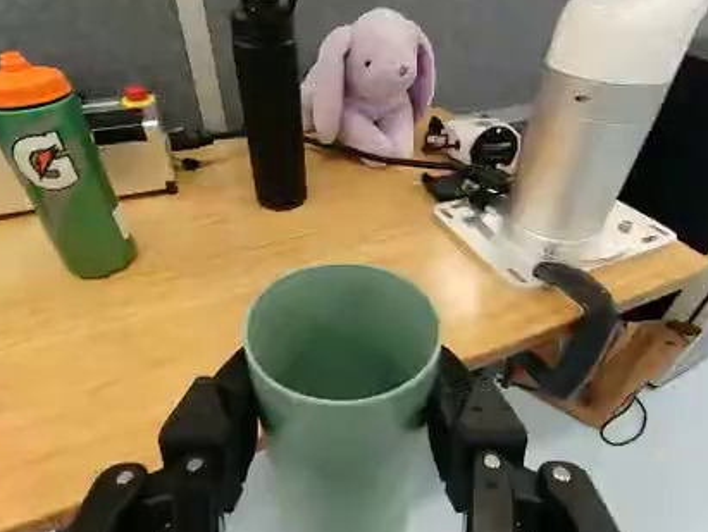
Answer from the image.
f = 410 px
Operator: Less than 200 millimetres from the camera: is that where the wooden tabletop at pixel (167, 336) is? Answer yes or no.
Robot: No
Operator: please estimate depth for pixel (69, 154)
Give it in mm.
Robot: It's 376 millimetres away.
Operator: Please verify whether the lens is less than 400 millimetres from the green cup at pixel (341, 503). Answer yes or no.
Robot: Yes
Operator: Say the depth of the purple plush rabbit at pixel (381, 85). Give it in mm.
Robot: 612 millimetres.
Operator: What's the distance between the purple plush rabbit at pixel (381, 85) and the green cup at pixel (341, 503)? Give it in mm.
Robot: Roughly 580 millimetres in a straight line.
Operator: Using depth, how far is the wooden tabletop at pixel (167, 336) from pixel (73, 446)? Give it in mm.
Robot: Just about 116 millimetres.
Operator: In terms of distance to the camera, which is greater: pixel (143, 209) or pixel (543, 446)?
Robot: Pixel (543, 446) is more distant.
